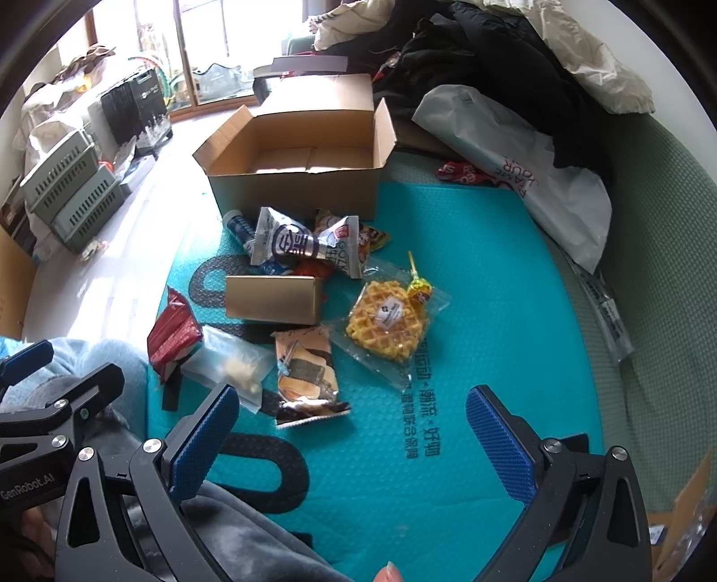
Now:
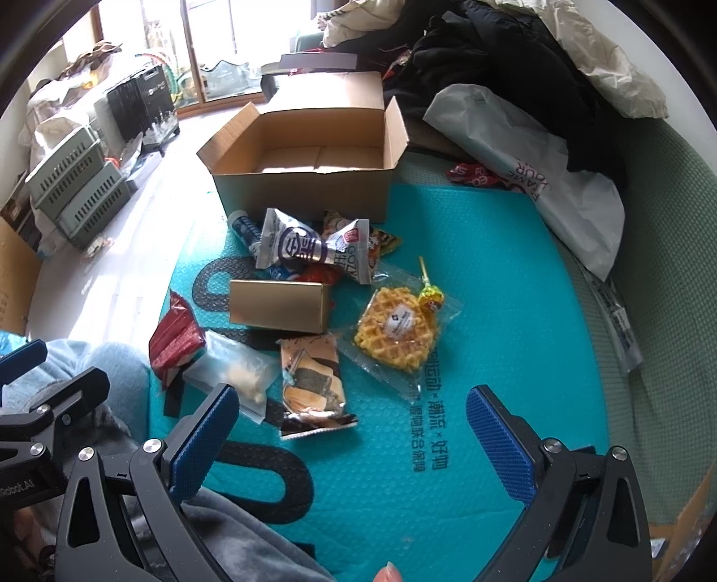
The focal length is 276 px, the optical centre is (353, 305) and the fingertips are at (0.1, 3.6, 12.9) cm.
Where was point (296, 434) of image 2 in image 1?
[291, 422]
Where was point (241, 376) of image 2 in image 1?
[237, 368]
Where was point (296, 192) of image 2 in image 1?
[289, 191]
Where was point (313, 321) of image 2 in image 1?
[306, 313]
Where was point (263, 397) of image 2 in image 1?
[258, 388]
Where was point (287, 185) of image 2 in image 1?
[280, 184]
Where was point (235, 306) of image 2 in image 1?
[231, 302]
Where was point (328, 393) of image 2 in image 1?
[321, 382]
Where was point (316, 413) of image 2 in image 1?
[310, 401]
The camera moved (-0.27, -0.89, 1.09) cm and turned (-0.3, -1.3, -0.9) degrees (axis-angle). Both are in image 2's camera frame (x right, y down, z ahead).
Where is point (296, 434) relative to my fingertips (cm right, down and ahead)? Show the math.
In image 1: (291, 422)
Lens distortion: too large to triangulate
Estimated depth ≈ 21.3 cm
Right of the camera ≈ -4.9 cm
Down from the camera ≈ 11.0 cm
From the fingertips = (right, down, depth) − fingertips = (-4.9, 11.0, 21.3) − (0.1, 3.6, 12.9) = (-5.0, 7.4, 8.4) cm
Between the fingers? no
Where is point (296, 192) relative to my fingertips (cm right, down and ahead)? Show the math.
In image 1: (289, 191)
Lens distortion: small
Corrected for the turn = (289, 191) rotated by (0.3, 1.3, 0.9) degrees = (297, 189)
Disparity in y = 189 − 192 = -3 px, too small to triangulate
Estimated depth ≈ 31.4 cm
Right of the camera ≈ -7.0 cm
Down from the camera ≈ -14.0 cm
From the fingertips = (right, down, depth) − fingertips = (-7.0, -14.0, 31.4) − (0.1, 3.6, 12.9) = (-7.1, -17.6, 18.5) cm
Between the fingers? no
